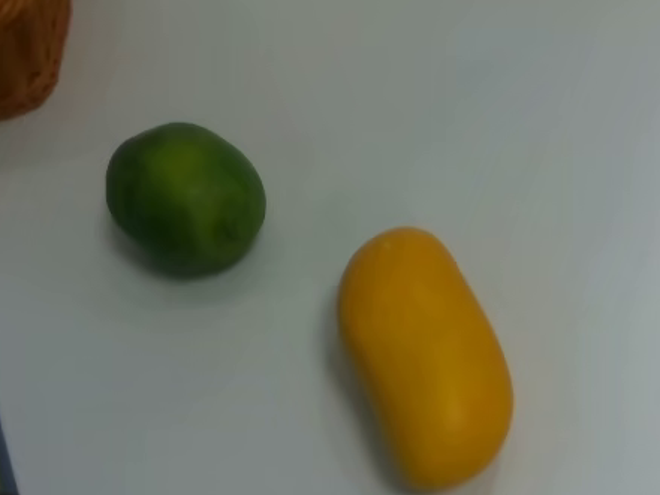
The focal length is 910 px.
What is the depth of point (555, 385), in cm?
32.9
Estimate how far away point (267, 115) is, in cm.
38.0
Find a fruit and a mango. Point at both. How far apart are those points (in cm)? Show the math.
Fruit: pixel (184, 198), depth ≈ 30.6 cm
Mango: pixel (424, 356), depth ≈ 28.8 cm
Gap across the image ≈ 9.6 cm
Depth gap = 30.6 − 28.8 = 1.8 cm
Total distance = √(gap across the image² + depth gap²) = √(9.6² + 1.8²) = 9.8 cm
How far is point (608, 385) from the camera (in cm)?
32.9
